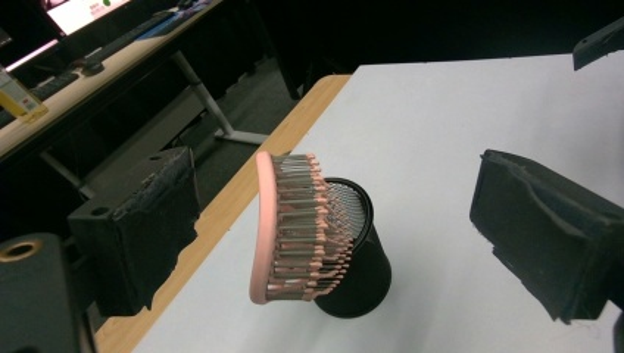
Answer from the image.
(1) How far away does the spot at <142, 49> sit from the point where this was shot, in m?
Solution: approximately 1.113 meters
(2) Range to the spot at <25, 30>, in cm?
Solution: approximately 117.1 centimeters
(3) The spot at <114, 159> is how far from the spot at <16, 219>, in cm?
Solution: approximately 42.7 centimeters
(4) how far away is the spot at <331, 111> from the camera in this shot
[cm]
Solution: approximately 54.4 centimeters
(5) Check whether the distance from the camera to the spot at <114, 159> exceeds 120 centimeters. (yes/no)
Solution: yes
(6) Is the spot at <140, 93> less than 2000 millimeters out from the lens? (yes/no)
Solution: yes
